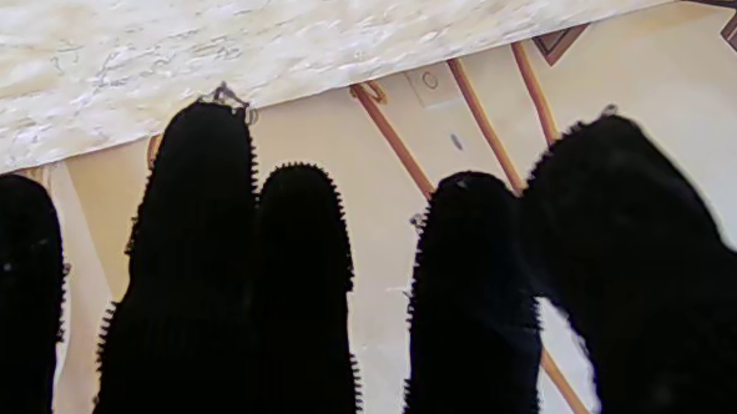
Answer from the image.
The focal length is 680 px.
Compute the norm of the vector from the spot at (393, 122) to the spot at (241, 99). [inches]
5.6 inches.
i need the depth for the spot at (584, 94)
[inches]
23.8 inches.
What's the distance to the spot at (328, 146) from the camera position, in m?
0.475 meters.
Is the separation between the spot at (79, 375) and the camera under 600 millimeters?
Yes.
